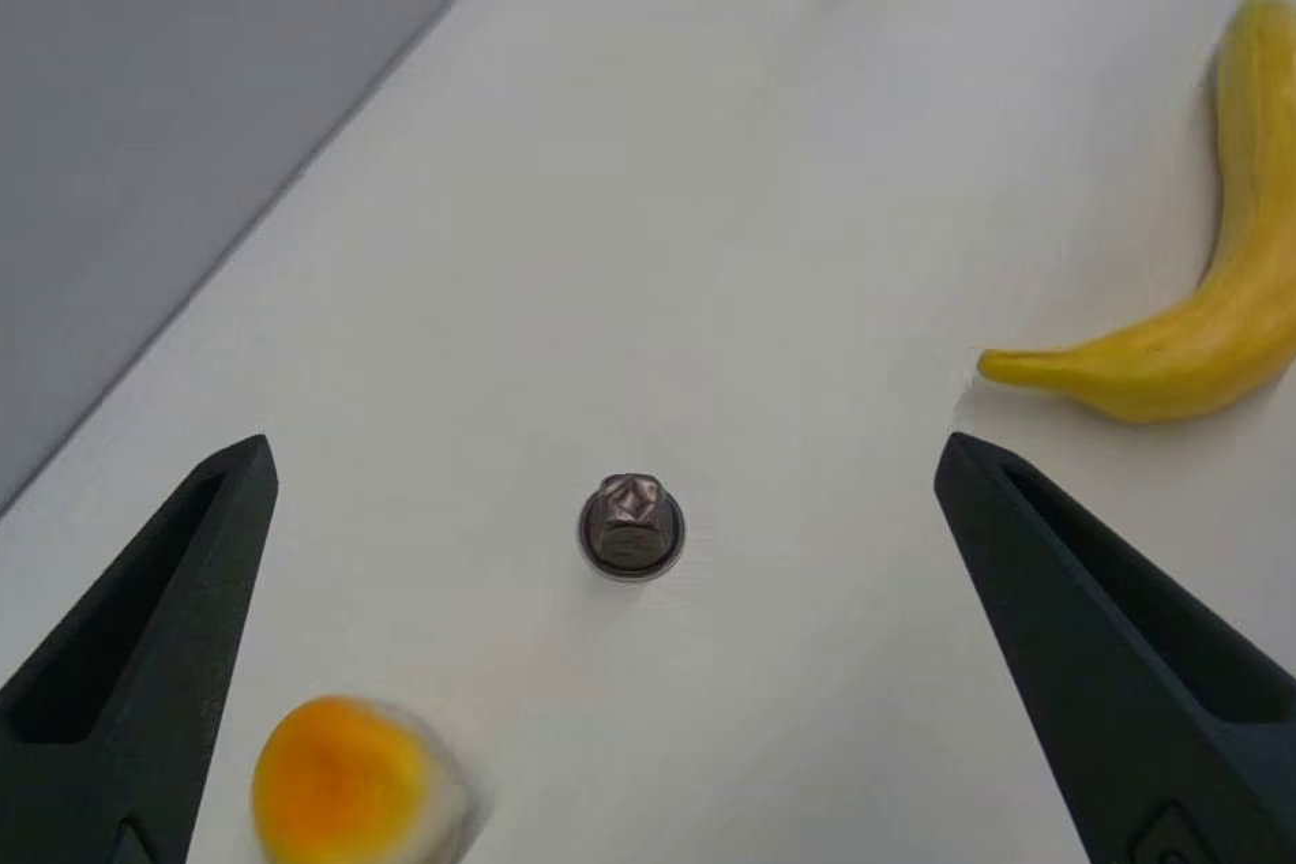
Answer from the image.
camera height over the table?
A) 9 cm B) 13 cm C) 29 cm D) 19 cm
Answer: C)
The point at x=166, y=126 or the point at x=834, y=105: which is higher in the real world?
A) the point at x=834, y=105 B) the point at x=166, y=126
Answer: B)
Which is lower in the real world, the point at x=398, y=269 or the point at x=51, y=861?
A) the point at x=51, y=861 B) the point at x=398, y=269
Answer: B)
